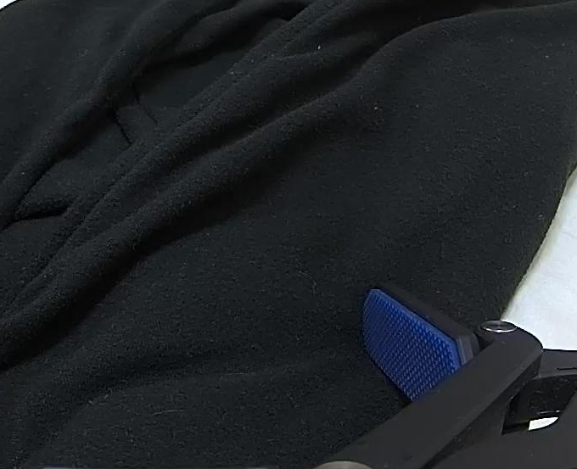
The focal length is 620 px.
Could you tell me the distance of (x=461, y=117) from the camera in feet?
0.667

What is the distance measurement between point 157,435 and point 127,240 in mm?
61

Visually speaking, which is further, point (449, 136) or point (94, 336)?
point (449, 136)

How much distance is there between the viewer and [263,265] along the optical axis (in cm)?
16.6

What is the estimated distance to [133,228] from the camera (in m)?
0.164

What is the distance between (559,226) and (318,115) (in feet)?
0.322

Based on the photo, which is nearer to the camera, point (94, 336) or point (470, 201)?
point (94, 336)

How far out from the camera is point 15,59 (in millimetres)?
248

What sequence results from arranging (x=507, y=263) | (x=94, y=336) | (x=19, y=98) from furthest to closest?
(x=19, y=98) → (x=507, y=263) → (x=94, y=336)

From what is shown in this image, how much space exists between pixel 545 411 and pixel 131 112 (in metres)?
0.176

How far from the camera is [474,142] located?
7.82 inches

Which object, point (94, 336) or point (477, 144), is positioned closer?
point (94, 336)

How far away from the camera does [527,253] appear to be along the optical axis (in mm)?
189

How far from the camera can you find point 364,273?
0.169 metres

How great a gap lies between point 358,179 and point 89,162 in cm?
8.8

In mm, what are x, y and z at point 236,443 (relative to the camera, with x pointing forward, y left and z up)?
(119, 9, -40)

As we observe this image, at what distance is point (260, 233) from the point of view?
0.564 feet

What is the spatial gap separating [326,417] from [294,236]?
2.38 inches

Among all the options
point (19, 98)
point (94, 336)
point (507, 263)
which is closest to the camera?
point (94, 336)

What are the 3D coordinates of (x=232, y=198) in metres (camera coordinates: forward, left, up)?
(0.175, 0.015, 0.010)

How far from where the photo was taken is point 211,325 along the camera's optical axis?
0.155 metres

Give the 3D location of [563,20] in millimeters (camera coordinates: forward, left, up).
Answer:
(249, -123, 86)

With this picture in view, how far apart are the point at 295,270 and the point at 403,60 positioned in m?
0.084
